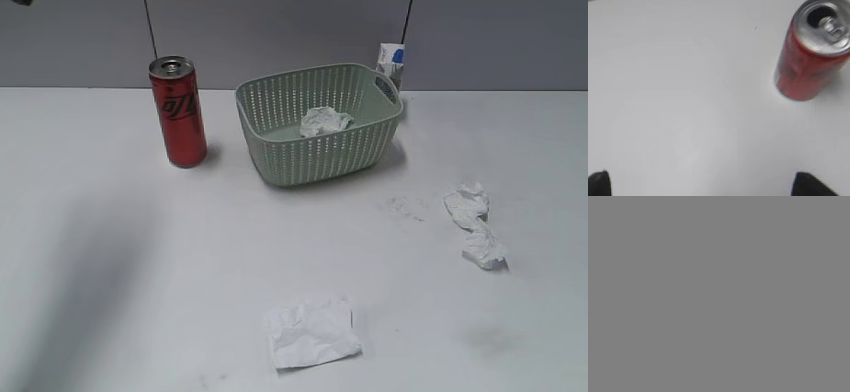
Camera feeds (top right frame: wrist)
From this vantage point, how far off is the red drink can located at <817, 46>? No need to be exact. 28 centimetres
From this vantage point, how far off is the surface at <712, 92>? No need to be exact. 41 centimetres
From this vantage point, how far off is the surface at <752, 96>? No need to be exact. 41 centimetres
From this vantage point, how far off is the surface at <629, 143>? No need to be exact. 40 centimetres
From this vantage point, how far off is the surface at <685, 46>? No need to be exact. 43 centimetres
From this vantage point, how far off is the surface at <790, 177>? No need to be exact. 38 centimetres
